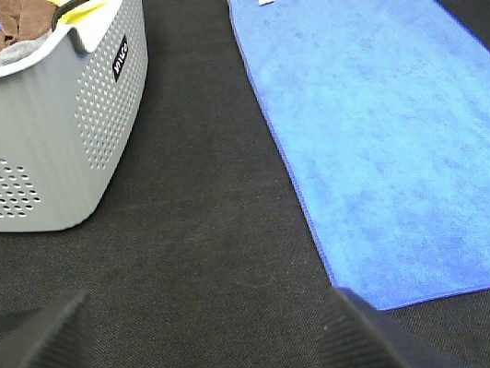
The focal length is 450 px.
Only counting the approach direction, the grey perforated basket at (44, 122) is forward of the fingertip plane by 26.2 cm.
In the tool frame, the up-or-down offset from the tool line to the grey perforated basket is 0.2 cm up.
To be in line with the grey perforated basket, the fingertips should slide 12.4 cm to the left.
